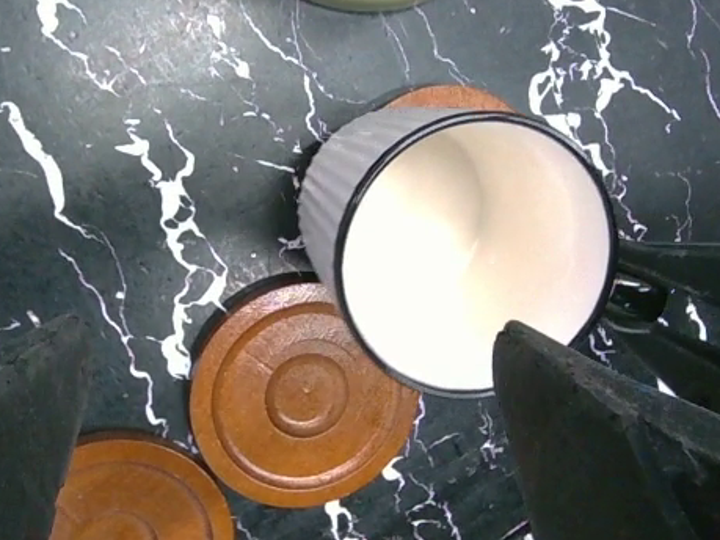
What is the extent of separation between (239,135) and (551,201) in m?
0.140

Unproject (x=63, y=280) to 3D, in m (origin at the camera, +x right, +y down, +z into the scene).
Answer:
(-0.127, 0.004, 0.280)

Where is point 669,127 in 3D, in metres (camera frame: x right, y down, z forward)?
(0.162, -0.075, 0.368)

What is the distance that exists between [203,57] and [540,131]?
6.04 inches

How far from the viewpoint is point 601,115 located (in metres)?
0.353

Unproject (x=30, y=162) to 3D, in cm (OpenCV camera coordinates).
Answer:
(-13.6, -4.4, 26.7)

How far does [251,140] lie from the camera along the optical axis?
296 millimetres

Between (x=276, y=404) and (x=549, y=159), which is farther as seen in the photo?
(x=276, y=404)

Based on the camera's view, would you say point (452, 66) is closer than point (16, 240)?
No

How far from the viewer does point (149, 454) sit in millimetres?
296

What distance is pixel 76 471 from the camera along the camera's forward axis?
28.6cm

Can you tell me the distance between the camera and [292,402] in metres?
0.319

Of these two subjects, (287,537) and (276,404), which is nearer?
(276,404)

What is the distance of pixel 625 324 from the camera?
0.785 ft

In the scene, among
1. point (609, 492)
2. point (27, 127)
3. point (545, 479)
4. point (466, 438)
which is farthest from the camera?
point (466, 438)

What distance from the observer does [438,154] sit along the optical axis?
21.5 cm

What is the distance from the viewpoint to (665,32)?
0.357 m

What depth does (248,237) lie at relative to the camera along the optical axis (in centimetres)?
30.4

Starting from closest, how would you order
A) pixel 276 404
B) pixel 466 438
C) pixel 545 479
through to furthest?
1. pixel 545 479
2. pixel 276 404
3. pixel 466 438

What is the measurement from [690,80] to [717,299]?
0.199 meters

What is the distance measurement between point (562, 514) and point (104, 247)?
0.743 feet

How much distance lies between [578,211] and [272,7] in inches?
6.26

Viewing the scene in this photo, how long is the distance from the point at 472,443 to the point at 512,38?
205mm
